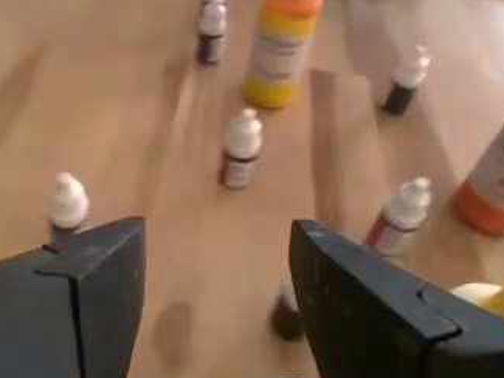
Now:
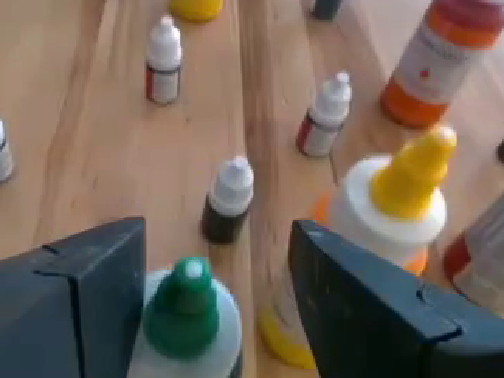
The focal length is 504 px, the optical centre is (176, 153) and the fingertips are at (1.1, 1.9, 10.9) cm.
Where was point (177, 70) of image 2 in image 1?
[253, 159]
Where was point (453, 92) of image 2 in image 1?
out of view
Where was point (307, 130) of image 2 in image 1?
[381, 229]
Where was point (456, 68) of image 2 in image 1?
out of view
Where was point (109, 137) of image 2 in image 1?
[181, 218]
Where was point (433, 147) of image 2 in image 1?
out of view
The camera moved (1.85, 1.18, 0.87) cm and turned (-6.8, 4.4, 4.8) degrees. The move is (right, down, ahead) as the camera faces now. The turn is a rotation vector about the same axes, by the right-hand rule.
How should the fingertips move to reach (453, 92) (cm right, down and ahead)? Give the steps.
Same point in image 1: out of view, so can't triangulate
Depth by eye ≈ 25.8 cm
Right of the camera = (x - centre x) * depth / focal length = (453 - 176) * 25.8 / 504 = 14.2 cm
Down from the camera = (y - centre y) * depth / focal length = (92 - 153) * 25.8 / 504 = -3.1 cm
From the fingertips = (right, down, depth) - fingertips = (14.2, -3.1, 25.8) - (1.1, 1.9, 10.9) = (13.1, -5.0, 14.9) cm
Between the fingers? no
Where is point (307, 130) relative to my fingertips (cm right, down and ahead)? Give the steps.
Same point in image 1: (381, 229)
Lens distortion: small
With the camera's turn undone = (381, 229) rotated by (6.8, -4.4, -4.8) degrees = (339, 152)
Disparity in x = 339 - 307 = 32 px
Pixels from centre = 339 - 176 = 163 px
Depth = (focal length * move right - pixels from centre * move ahead) / disparity = (504 * 1.85 - 163 * 0.87) / 32 = (932.4 - 141.81) / 32 = 790.59 / 32 = 24.7 cm
Right of the camera = (x - centre x) * depth / focal length = (307 - 176) * 24.7 / 504 = 6.4 cm
Down from the camera = (y - centre y) * depth / focal length = (130 - 153) * 24.7 / 504 = -1.1 cm
From the fingertips = (right, down, depth) - fingertips = (6.4, -1.1, 24.7) - (1.1, 1.9, 10.9) = (5.3, -3.0, 13.8) cm
Between the fingers? no
